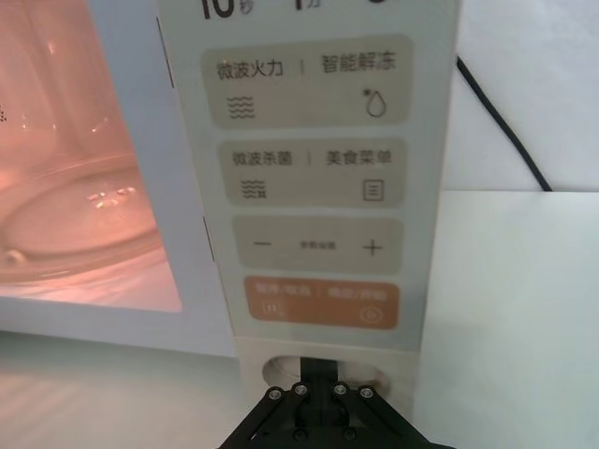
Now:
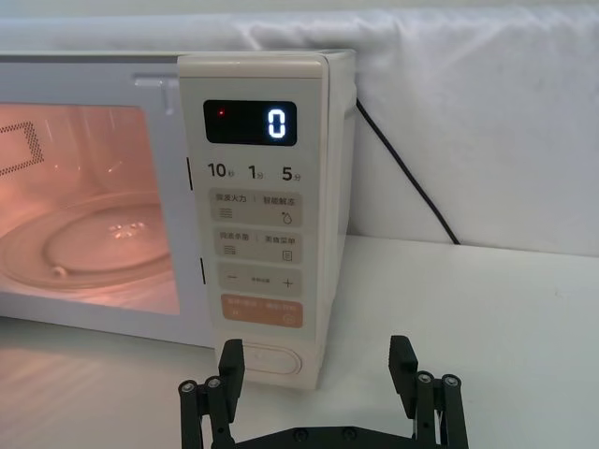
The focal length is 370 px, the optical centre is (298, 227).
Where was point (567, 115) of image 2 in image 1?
out of view
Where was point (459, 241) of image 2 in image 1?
[550, 187]
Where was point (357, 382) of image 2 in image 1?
[466, 399]
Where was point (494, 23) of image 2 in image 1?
out of view
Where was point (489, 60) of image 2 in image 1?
out of view
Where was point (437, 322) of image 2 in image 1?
[559, 297]
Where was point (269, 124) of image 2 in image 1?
out of view
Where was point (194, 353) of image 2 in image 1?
[209, 363]
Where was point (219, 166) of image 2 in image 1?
out of view
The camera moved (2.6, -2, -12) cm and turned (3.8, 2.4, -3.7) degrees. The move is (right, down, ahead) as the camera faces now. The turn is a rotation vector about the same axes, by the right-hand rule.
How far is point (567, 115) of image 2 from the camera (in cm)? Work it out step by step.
Same point in image 1: out of view, so can't triangulate
Depth by eye: about 41.9 cm
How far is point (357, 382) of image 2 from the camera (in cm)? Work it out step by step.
Same point in image 1: (466, 399)
Lens distortion: small
Without the rotation = (466, 399) rotated by (-3.8, -2.4, 3.7) degrees = (441, 437)
Shift in x = 441 - 357 = 84 px
Pixels from centre = 441 - 298 = 143 px
Depth = (focal length * move right - pixels from centre * move ahead) / shift = (370 * 2.6 - 143 * (-12)) / 84 = (962 - (-1716)) / 84 = 2678 / 84 = 31.9 cm
